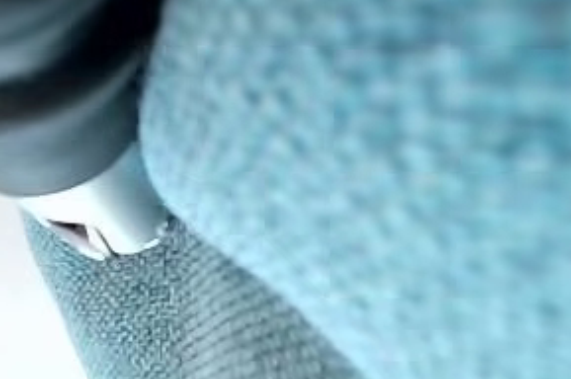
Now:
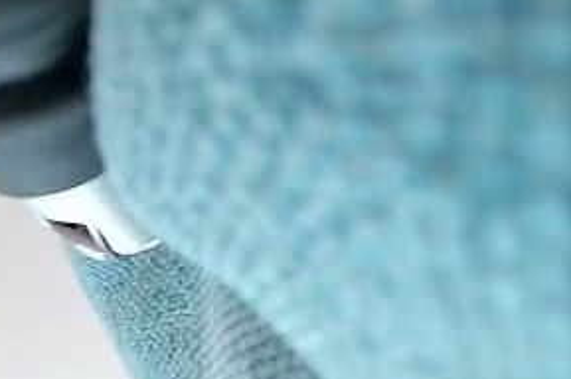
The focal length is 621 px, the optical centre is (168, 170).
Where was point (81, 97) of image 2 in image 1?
on the gripper
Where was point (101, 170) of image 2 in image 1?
on the gripper
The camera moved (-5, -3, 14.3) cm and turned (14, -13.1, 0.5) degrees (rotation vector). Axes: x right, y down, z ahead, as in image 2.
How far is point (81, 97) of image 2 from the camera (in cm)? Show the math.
Same point in image 1: it moves with the camera, so can't triangulate
Depth: about 7.9 cm
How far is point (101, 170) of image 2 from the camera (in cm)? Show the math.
Same point in image 1: it moves with the camera, so can't triangulate
Depth: about 9.2 cm
